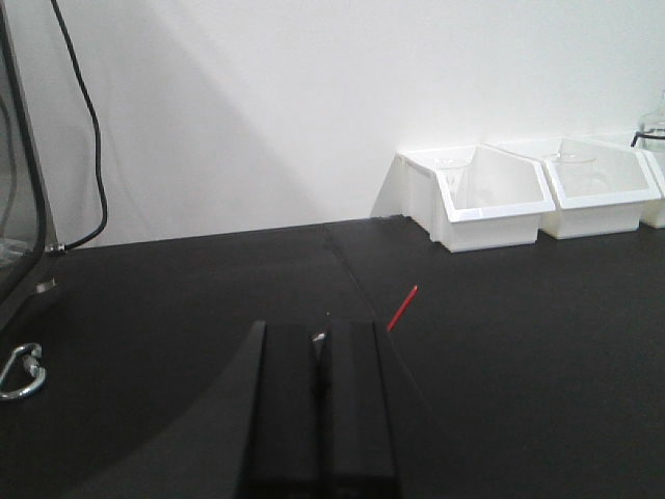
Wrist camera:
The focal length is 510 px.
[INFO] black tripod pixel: no black tripod in this image
[INFO] the surface at <299, 280> depth value (meters): 0.66
[INFO] distance from camera to the metal carabiner (meters): 0.49
